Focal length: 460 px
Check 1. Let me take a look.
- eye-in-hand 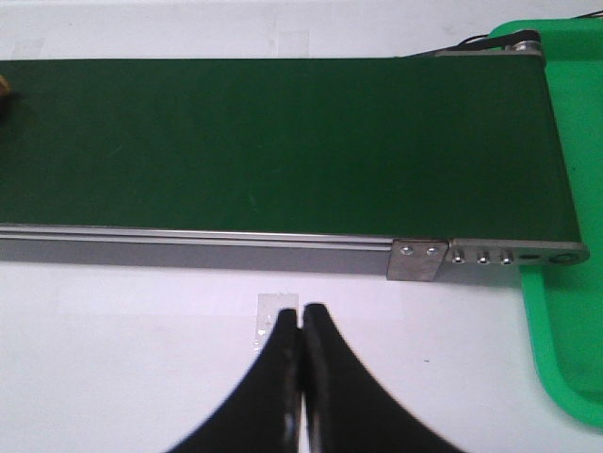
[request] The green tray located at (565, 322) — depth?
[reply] 12.6 inches.
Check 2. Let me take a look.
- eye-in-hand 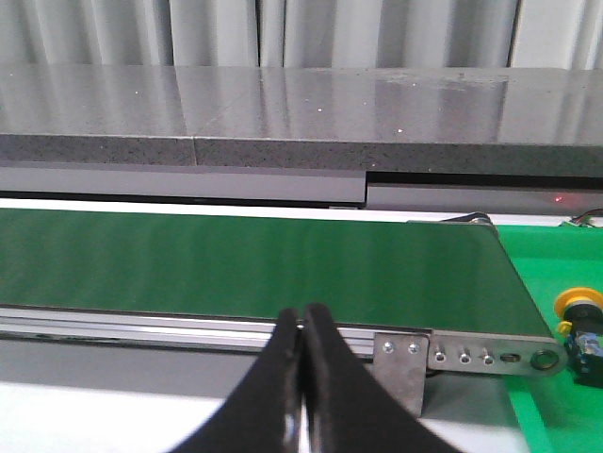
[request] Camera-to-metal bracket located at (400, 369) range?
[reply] 11.8 inches.
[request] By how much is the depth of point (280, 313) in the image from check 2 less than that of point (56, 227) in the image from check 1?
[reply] 8.0 inches.
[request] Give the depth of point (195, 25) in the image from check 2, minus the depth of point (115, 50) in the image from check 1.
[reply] 25.6 inches.
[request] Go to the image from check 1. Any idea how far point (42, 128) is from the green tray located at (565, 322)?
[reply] 15.6 inches.
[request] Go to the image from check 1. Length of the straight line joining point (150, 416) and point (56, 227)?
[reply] 5.6 inches.
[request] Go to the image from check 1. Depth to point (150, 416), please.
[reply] 12.5 inches.
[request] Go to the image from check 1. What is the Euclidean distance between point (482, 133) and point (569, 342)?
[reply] 6.0 inches.
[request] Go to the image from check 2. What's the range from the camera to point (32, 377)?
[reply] 13.9 inches.
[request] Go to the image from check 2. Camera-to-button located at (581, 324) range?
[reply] 13.8 inches.
